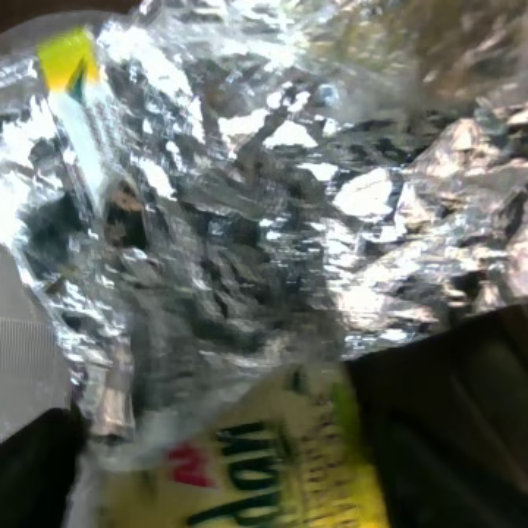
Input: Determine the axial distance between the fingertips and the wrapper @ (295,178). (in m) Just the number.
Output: 0.011
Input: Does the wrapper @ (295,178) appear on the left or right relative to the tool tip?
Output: right
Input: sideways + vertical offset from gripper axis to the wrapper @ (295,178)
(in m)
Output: right by 0.014 / up by 0.049
